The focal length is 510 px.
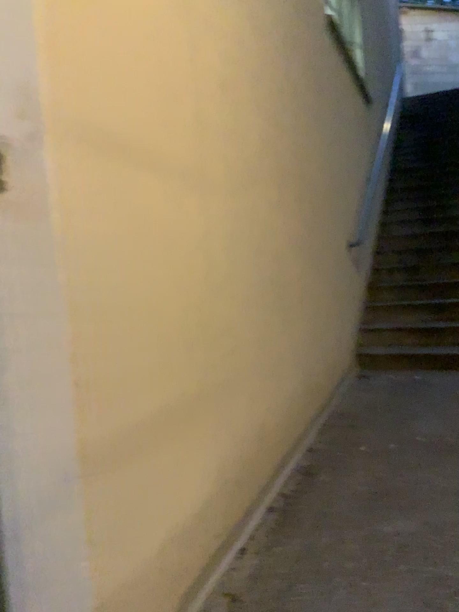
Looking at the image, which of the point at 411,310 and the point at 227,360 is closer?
the point at 227,360

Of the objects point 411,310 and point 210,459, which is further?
point 411,310

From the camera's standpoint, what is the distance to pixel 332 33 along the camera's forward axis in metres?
4.03

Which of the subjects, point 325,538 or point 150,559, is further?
point 325,538

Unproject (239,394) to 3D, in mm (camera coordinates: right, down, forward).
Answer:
(38, 340, 1839)

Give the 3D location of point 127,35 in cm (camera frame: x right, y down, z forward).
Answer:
(-25, -65, 128)

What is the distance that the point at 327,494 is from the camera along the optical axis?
202 centimetres

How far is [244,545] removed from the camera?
1.71 metres

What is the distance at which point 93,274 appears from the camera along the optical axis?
112 centimetres

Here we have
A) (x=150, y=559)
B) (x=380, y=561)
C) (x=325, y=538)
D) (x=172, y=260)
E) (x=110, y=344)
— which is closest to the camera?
(x=110, y=344)

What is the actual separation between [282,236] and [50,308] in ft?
5.01

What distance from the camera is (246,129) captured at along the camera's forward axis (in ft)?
6.74

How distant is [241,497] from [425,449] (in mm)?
1020

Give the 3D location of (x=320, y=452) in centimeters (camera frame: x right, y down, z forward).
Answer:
(44, 73, 247)

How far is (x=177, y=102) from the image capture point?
152 centimetres

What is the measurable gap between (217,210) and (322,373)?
1632mm

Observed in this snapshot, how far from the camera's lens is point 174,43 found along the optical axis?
1.51 meters

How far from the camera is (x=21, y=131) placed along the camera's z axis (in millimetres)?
1058

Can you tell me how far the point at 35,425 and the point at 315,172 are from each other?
244 cm

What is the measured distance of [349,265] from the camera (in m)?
4.21

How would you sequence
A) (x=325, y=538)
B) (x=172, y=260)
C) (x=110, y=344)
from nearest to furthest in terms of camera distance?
(x=110, y=344), (x=172, y=260), (x=325, y=538)

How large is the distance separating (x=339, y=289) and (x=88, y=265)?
2.81m

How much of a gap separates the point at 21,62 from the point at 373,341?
3.84 meters
